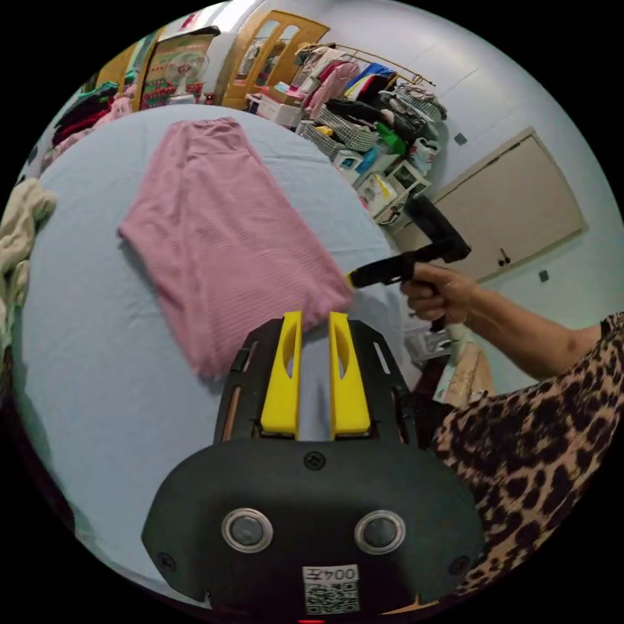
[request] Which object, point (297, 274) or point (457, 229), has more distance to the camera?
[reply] point (457, 229)
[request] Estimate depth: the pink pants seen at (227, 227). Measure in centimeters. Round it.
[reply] 26
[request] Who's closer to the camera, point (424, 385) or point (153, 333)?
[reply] point (153, 333)
